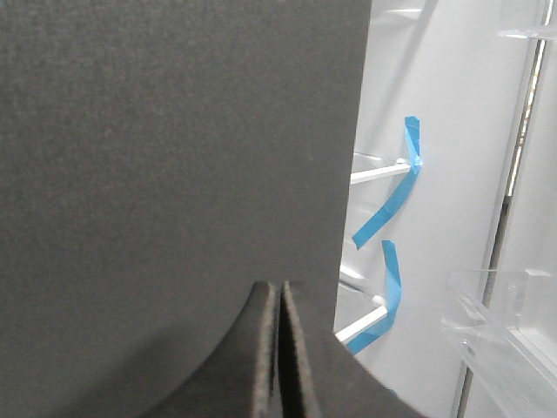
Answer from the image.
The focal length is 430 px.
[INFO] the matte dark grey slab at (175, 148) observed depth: 18.6cm
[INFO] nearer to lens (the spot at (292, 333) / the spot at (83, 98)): The spot at (292, 333)
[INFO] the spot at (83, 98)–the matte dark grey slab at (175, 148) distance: 4.5cm
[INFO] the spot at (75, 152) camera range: 15.1cm
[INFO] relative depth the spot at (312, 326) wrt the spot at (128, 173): -8.1cm
